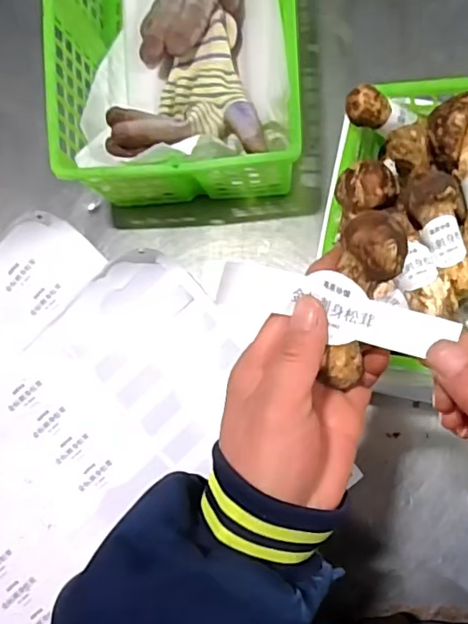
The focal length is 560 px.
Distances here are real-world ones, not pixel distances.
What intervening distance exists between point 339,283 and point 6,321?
461mm

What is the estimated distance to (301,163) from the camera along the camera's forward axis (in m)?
0.605

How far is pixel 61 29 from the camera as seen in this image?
0.578 m

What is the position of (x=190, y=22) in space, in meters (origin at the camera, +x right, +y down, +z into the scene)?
(-0.033, -0.253, 0.571)

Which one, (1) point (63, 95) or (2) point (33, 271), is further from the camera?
(2) point (33, 271)

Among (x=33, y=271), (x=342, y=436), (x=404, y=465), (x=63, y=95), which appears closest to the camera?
(x=342, y=436)

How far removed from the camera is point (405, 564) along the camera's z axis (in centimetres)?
49.4

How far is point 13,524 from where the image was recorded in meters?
0.566

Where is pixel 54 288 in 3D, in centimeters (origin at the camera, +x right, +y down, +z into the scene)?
(-18.2, -1.5, 62.3)

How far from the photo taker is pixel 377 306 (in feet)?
0.846

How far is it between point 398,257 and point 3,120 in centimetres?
54.6

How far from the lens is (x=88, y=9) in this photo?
0.640 metres

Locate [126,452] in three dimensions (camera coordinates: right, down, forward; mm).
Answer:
(-106, 146, 566)

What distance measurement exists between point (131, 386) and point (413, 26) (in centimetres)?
47.4

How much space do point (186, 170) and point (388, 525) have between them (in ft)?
1.231

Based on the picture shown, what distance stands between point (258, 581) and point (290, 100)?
0.413 metres

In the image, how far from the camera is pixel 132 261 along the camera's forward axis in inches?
22.34

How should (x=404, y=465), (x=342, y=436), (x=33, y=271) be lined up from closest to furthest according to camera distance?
(x=342, y=436) → (x=404, y=465) → (x=33, y=271)

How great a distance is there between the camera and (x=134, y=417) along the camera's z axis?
570 mm

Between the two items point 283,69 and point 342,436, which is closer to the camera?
point 342,436

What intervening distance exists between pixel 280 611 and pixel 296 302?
142 mm

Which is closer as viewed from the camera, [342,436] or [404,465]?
[342,436]

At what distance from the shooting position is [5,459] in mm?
586
